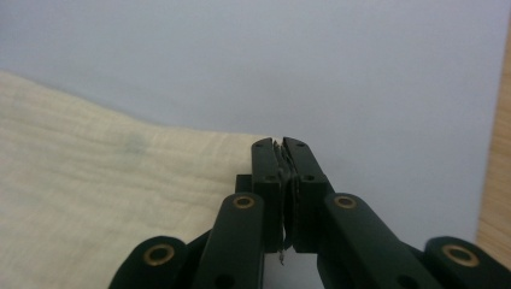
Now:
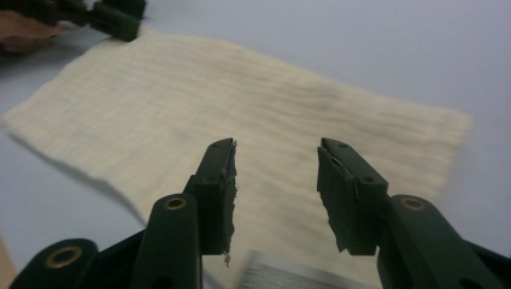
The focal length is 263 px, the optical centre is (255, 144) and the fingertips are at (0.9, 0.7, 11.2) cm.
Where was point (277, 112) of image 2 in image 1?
[68, 177]
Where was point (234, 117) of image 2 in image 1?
[9, 186]
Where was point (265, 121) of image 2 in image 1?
[52, 190]
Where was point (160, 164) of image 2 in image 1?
out of view
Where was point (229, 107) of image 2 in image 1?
[4, 171]
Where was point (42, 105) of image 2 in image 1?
out of view
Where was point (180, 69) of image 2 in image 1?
out of view
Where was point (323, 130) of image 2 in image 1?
[127, 199]
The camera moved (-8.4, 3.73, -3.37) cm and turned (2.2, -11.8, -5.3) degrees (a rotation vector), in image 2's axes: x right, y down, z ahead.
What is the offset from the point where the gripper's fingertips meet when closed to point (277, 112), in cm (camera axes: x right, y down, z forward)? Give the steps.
Same point in image 1: (68, 177)
Lens distortion: small
Corrected for the turn = (68, 177) rotated by (-2.2, 11.8, 5.3) degrees = (137, 170)
Parallax in x = 137 - 277 = -140 px
Pixels from centre = 137 - 255 = -118 px
Depth = (focal length * move right - pixels from centre * move ahead) / parallax = (263 * (-8.4) - (-118) * (-3.37)) / (-140) = (-2209.2 - 397.66) / (-140) = -2606.86 / (-140) = 18.6 cm
Right of the camera = (x - centre x) * depth / focal length = (277 - 255) * 18.6 / 263 = 1.6 cm
Down from the camera = (y - centre y) * depth / focal length = (112 - 144) * 18.6 / 263 = -2.3 cm
Offset = (right, down, depth) - fingertips = (1.6, -2.3, 18.6) - (0.9, 0.7, 11.2) = (0.7, -3.0, 7.4) cm
Between the fingers? no
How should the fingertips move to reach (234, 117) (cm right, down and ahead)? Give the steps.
Same point in image 1: (9, 186)
Lens distortion: small
Corrected for the turn = (9, 186) rotated by (-2.2, 11.8, 5.3) degrees = (92, 172)
Parallax in x = 92 - 234 = -142 px
Pixels from centre = 92 - 255 = -163 px
Depth = (focal length * move right - pixels from centre * move ahead) / parallax = (263 * (-8.4) - (-163) * (-3.37)) / (-142) = (-2209.2 - 549.31) / (-142) = -2758.51 / (-142) = 19.4 cm
Right of the camera = (x - centre x) * depth / focal length = (234 - 255) * 19.4 / 263 = -1.5 cm
Down from the camera = (y - centre y) * depth / focal length = (117 - 144) * 19.4 / 263 = -2.0 cm
Offset = (right, down, depth) - fingertips = (-1.5, -2.0, 19.4) - (0.9, 0.7, 11.2) = (-2.4, -2.7, 8.2) cm
Between the fingers? no
